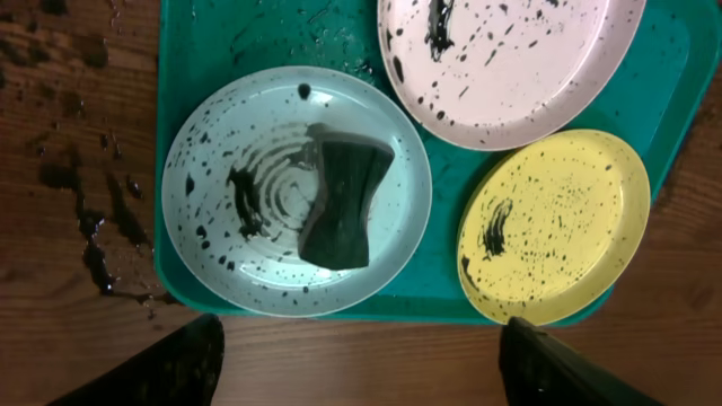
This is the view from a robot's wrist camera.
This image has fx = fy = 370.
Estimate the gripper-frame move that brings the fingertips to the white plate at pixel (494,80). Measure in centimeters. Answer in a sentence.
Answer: The gripper should go 9.7 centimetres to the right, 3.6 centimetres up and 20.9 centimetres forward.
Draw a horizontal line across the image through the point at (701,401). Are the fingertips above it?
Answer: Yes.
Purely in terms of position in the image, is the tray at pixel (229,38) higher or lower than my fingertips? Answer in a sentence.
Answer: In the image, the tray at pixel (229,38) appears higher than the fingertips.
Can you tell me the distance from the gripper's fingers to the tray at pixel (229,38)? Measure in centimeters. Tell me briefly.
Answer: About 20.8 centimetres from the tray.
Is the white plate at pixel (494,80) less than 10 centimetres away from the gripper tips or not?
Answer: no
